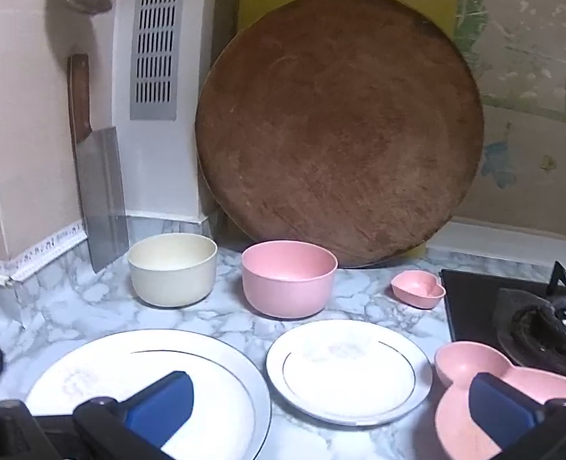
Input: What's the range from the camera to the large white plate at 229,401? Use a full sentence.
Output: The large white plate at 229,401 lies at roughly 33.0 centimetres from the camera.
Input: Judging from the image, how far is the round wooden board at 341,130 from the marble counter at 332,453? Use a full sentence.
Output: From the round wooden board at 341,130 to the marble counter at 332,453 it is 39.3 centimetres.
Input: Is the small white plate at 349,379 further away from the camera than the cream bowl at 172,278?
Output: No.
Input: Camera-to-marble counter at 332,453 range? Use a full sentence.
Output: The marble counter at 332,453 is at a depth of 30.0 centimetres.
Input: Distance of the pink bowl at 289,287 from camera < 100 centimetres?
Output: Yes.
Input: Give the depth of the pink bear-shaped dish at 458,430 relative to the camera. Use a full sentence.
Output: The scene depth at the pink bear-shaped dish at 458,430 is 28.9 centimetres.
